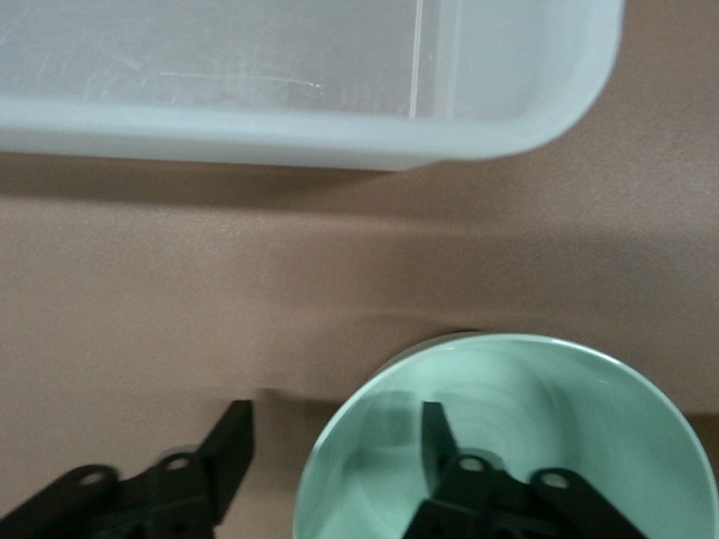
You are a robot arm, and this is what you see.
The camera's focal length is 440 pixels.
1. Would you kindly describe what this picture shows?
A pale green bowl and a translucent white plastic container sit on a brown surface, with the two black fingers of a gripper visible at the bottom edge.
2. How far away from the viewer does the bowl at (x=528, y=417) sit? In cm, please. A rough figure will do. Don't use digits.
sixteen centimetres
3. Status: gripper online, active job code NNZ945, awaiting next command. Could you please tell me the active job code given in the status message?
The active job code is NNZ945.
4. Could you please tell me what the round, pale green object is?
A bowl.
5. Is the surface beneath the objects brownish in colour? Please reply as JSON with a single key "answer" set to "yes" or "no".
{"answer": "yes"}
6. How far is pixel (x=388, y=350) to pixel (x=482, y=363)? In cm, please. A rough figure will do. Don't use digits.
three centimetres
